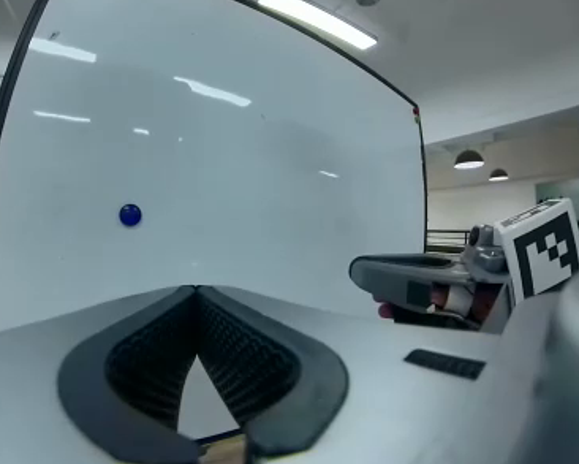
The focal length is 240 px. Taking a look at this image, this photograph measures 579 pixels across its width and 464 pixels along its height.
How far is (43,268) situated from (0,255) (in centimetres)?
6.0

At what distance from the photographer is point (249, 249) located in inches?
15.78

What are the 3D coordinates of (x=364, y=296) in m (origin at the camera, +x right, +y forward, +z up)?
(0.194, 0.655, -0.167)

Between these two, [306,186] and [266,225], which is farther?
[306,186]

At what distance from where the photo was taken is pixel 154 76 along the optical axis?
25.7cm

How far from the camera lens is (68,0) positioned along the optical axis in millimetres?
137

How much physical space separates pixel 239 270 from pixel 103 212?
0.227 m

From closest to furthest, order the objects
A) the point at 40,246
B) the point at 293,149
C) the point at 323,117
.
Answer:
the point at 40,246
the point at 293,149
the point at 323,117

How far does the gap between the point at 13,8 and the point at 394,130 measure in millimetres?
3182

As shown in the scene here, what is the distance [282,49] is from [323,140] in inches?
8.35

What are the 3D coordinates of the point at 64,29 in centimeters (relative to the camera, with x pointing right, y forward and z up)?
(-29.6, 14.9, 27.5)

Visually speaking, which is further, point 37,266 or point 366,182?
point 366,182

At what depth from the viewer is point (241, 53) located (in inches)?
13.81

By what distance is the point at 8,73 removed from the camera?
115mm

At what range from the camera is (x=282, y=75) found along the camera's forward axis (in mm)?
418

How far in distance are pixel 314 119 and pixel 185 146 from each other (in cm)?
29.2

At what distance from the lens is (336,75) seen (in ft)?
1.746

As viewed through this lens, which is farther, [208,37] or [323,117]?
[323,117]

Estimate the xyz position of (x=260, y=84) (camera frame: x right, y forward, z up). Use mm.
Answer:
(-39, 384, 266)

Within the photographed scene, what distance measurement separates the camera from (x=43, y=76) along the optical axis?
152 millimetres

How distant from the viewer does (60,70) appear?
0.544 feet

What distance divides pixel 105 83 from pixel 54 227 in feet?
0.699

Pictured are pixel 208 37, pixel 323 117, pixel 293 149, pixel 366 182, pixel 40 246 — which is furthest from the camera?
pixel 366 182
